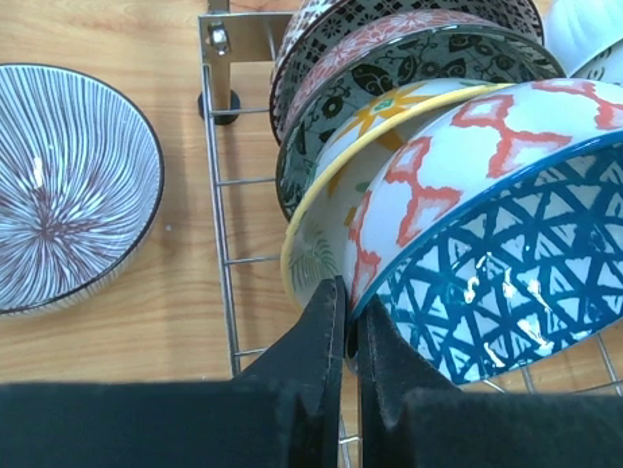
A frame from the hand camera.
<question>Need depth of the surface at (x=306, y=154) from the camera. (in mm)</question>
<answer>199</answer>
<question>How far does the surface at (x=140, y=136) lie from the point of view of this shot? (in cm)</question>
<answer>23.6</answer>
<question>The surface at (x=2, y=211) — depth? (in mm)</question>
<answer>251</answer>
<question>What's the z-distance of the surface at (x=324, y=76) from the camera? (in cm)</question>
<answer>16.8</answer>
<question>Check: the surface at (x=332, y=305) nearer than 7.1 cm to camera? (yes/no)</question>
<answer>No</answer>
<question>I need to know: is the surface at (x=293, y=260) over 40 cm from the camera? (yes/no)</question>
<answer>No</answer>
